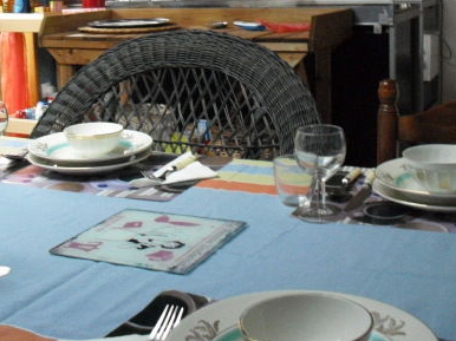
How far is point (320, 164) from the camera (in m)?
1.141
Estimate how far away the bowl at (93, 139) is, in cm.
149.5
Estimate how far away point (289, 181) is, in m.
1.210
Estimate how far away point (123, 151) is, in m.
1.480
